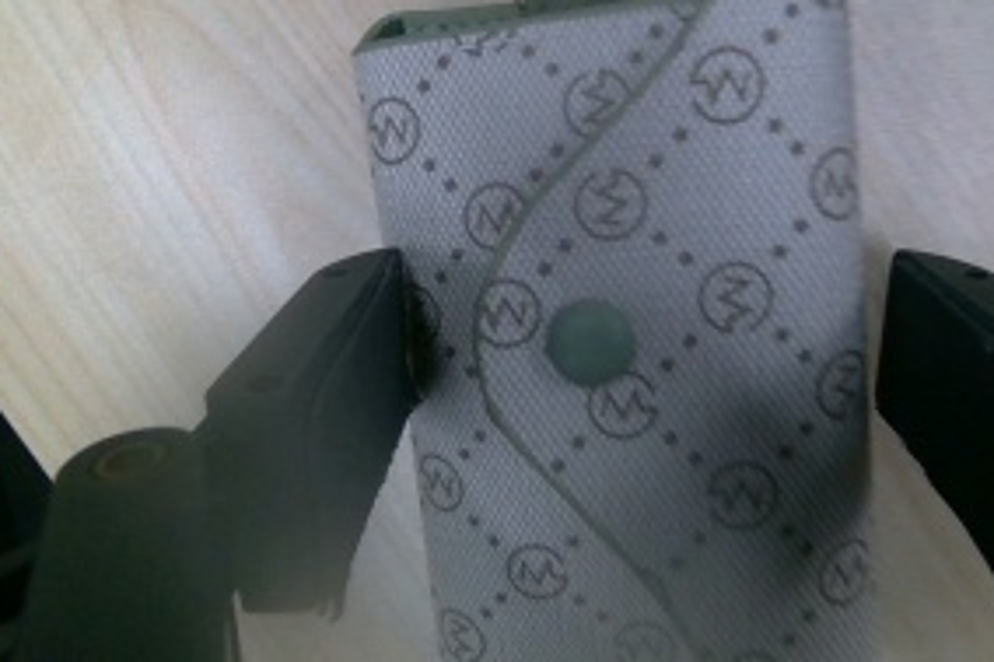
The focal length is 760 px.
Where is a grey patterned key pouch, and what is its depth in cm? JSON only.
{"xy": [617, 138], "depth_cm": 8.6}
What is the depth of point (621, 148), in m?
0.086
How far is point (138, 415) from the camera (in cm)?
13.6
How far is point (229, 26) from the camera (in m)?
0.121
